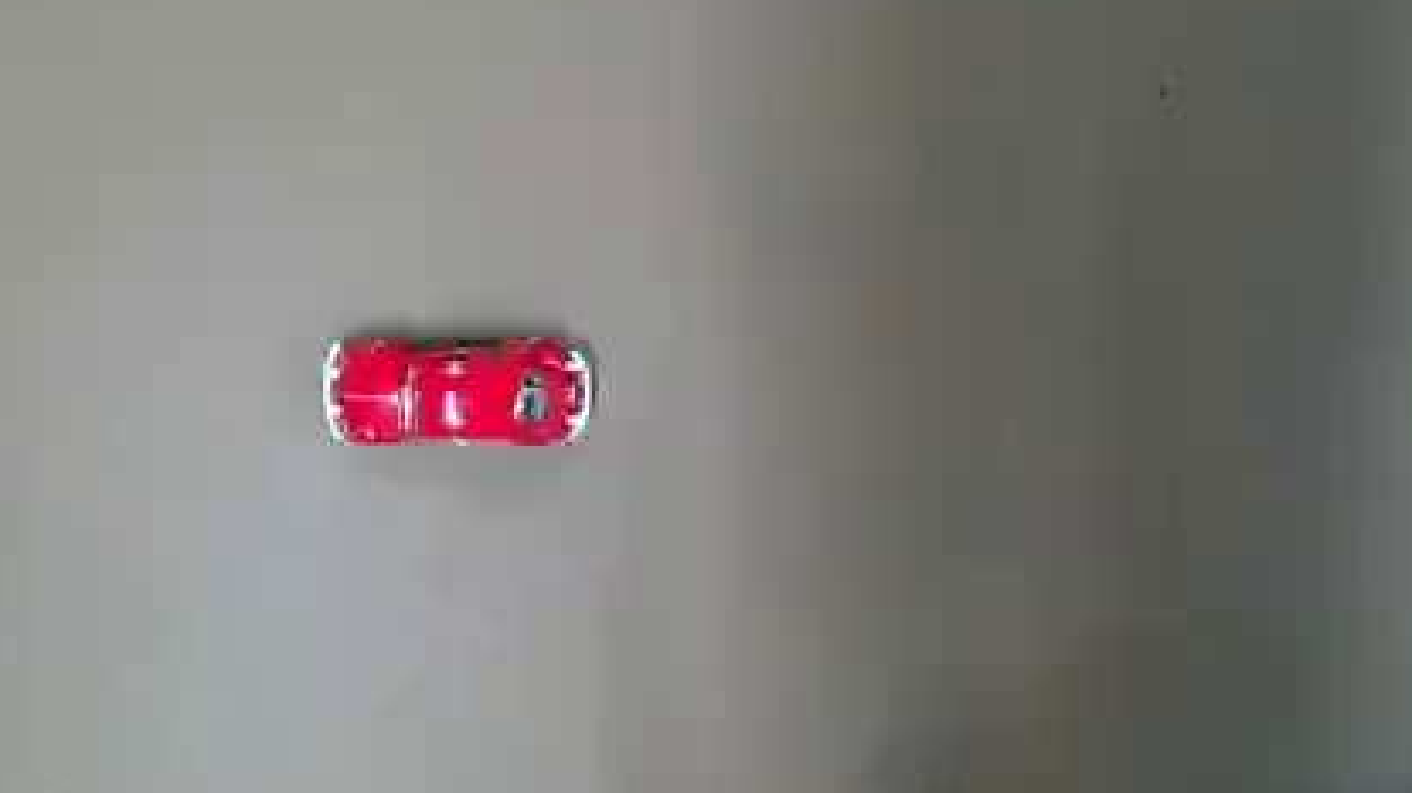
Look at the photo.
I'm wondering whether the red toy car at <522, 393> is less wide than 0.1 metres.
yes

